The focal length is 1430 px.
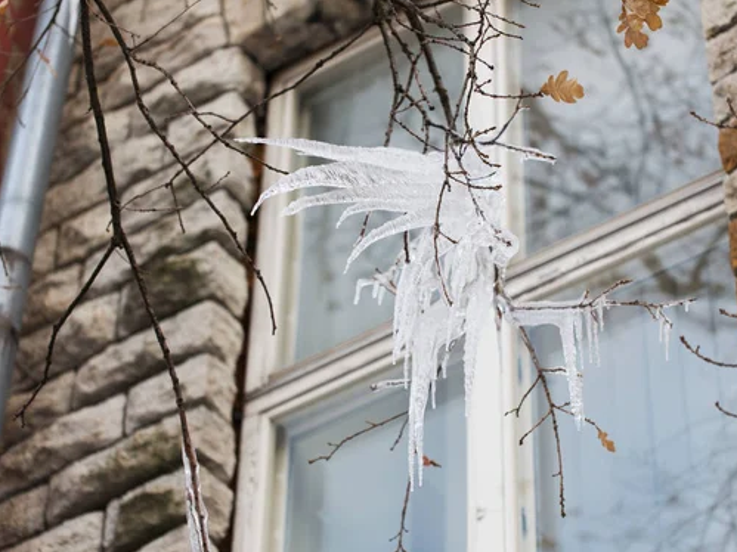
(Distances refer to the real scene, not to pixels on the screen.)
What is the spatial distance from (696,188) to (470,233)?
775mm

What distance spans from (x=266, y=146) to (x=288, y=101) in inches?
7.2

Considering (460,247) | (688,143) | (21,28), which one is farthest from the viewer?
(21,28)

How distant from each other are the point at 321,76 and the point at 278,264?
29.1 inches

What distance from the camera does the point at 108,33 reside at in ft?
16.4

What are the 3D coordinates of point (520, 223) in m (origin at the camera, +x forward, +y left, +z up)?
(3.77, -0.40, 0.14)

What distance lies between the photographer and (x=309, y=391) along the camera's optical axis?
151 inches

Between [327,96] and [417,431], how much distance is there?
1971mm

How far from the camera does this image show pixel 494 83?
4.07 meters

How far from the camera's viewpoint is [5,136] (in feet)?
16.1

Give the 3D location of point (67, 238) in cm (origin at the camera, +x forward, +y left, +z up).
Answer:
(455, 95, 12)

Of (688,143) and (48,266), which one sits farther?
(48,266)

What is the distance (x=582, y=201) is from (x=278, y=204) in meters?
1.08

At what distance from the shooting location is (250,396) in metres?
3.94

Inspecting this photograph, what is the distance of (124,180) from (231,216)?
0.46 meters

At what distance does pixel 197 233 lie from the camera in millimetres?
4155

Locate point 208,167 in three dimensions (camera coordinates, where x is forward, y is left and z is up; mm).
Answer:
(4308, 478, 325)

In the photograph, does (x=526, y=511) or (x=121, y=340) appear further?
(x=121, y=340)

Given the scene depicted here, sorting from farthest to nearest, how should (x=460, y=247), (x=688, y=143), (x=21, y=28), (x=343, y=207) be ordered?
(x=21, y=28) > (x=343, y=207) > (x=688, y=143) > (x=460, y=247)

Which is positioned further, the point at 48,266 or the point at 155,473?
the point at 48,266

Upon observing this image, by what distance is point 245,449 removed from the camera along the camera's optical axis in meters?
3.83

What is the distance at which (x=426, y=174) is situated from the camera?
114 inches

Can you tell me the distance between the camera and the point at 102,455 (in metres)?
3.87
